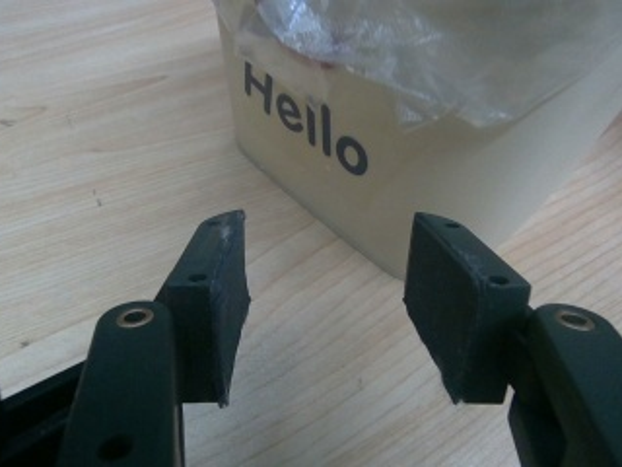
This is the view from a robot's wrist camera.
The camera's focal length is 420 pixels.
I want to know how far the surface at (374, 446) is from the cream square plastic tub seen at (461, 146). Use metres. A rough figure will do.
0.10
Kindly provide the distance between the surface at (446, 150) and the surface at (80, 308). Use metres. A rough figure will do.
0.14
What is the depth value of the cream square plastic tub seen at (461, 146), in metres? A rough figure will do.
0.12
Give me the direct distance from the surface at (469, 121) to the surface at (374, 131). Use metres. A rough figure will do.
0.04
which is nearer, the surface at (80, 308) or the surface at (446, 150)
surface at (446, 150)
